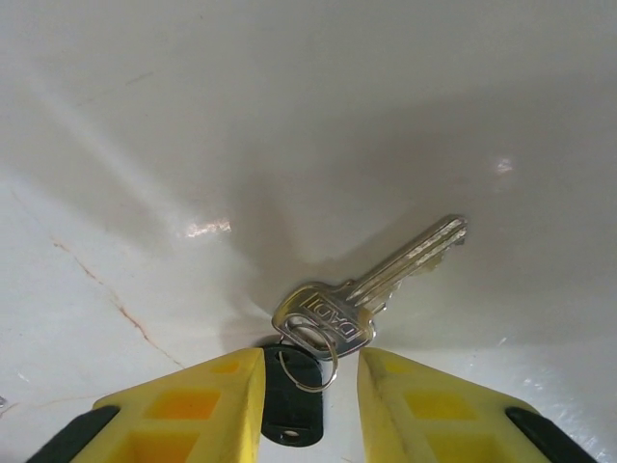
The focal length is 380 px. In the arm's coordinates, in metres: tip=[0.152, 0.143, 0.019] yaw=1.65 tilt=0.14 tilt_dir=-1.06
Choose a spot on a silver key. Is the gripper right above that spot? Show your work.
Silver key: pixel (343, 309)
Where the gripper would land: (315, 347)
Gap right in the picture ≈ 0.007 m
Gap up in the picture ≈ 0.013 m
Picture right, in the arm's axes = (cos(yaw), sin(yaw)) = (cos(1.65), sin(1.65)) = (-0.079, 0.997)
Picture up, in the arm's axes = (-sin(yaw), cos(yaw)) = (-0.997, -0.079)
Move = gap right * picture right + gap up * picture up = 0.007 * (-0.079, 0.997) + 0.013 * (-0.997, -0.079) = (-0.014, 0.006) m
Target = tip + move = (0.152, 0.143) + (-0.014, 0.006) = (0.138, 0.149) m
Distance to move = sqrt((-0.014)^2 + 0.006^2) = 0.015 m
Lined up (within 0.02 m)? 0.015 < 0.02, so yes
